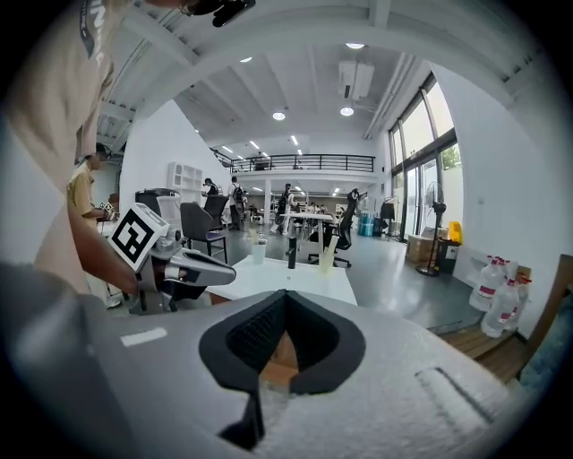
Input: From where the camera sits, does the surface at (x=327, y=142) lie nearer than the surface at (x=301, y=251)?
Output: No.
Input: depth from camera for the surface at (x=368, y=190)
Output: 5.63 metres.
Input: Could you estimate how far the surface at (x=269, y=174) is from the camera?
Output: 6.06 metres.
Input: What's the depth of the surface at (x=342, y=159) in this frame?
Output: 5.38 metres.
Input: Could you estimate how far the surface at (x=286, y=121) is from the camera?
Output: 5.25 metres.
